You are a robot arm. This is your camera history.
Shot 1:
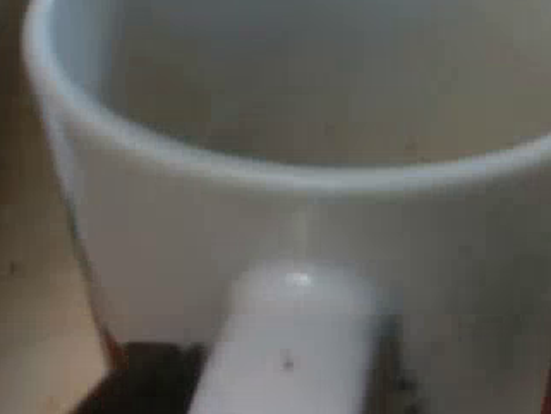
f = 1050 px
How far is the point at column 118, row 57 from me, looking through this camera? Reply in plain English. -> The point at column 118, row 57 lies at roughly 15.0 centimetres from the camera.
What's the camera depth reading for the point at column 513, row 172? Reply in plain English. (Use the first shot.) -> The point at column 513, row 172 appears at a camera distance of 10.7 centimetres.
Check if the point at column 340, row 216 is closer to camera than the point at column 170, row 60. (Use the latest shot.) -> Yes
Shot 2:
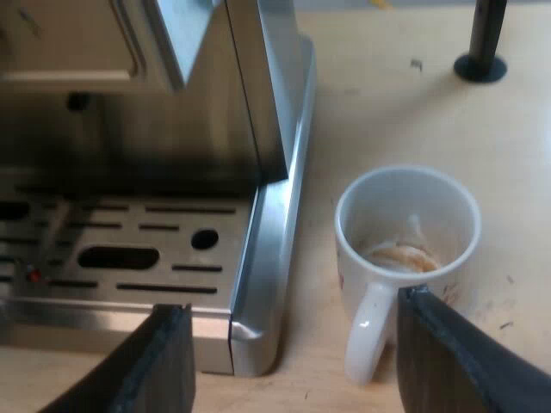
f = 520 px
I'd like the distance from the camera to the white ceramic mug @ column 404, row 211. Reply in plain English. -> From the lens, the white ceramic mug @ column 404, row 211 is about 35.0 centimetres away.
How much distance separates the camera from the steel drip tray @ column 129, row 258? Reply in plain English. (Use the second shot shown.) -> The distance from the camera to the steel drip tray @ column 129, row 258 is 35.9 centimetres.
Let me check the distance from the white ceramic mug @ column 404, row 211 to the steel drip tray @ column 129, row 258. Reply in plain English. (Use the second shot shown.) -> The steel drip tray @ column 129, row 258 lies at a distance from the white ceramic mug @ column 404, row 211 of about 18.9 centimetres.
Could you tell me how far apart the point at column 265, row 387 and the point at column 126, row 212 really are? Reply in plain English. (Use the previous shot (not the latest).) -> In the real scene, the point at column 265, row 387 and the point at column 126, row 212 are separated by 3.0 centimetres, point to point.
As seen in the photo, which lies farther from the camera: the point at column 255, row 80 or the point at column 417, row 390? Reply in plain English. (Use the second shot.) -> Comparing the point at column 417, row 390 and the point at column 255, row 80, the more distant object is the point at column 255, row 80.
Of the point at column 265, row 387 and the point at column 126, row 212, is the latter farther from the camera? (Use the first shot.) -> Yes
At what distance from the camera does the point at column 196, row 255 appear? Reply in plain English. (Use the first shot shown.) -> The range from the camera to the point at column 196, row 255 is 11.5 centimetres.
